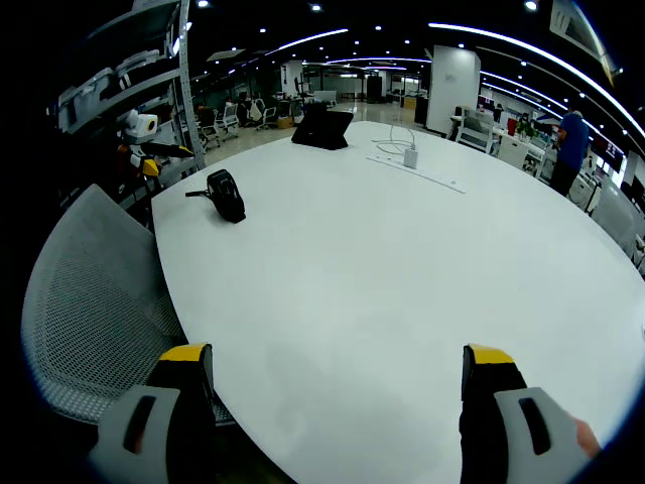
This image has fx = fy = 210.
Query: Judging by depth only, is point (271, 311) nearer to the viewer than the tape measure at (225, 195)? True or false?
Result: True.
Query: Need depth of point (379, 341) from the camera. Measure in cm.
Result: Around 20.2 centimetres.
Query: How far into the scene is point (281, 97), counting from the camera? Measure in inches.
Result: Around 178.9 inches.
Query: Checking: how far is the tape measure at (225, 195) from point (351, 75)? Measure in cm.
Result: Around 705.4 centimetres.
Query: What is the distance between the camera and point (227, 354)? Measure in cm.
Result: Around 18.9 centimetres.
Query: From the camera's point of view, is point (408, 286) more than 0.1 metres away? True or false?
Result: True.
